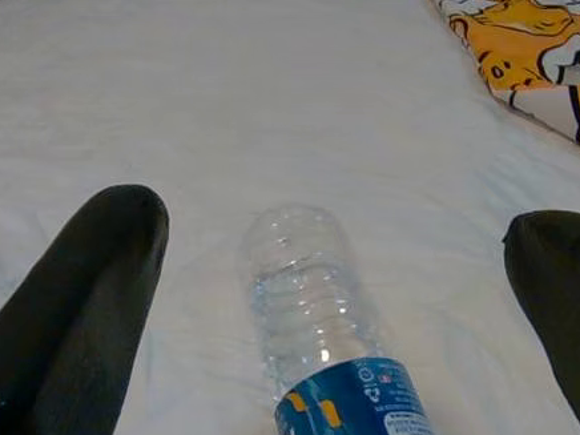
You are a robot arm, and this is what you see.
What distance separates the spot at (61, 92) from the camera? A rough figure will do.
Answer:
58cm.
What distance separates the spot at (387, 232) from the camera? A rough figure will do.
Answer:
37cm.
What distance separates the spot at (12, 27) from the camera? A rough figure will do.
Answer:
79cm.
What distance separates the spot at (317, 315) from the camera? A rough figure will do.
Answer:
28cm.
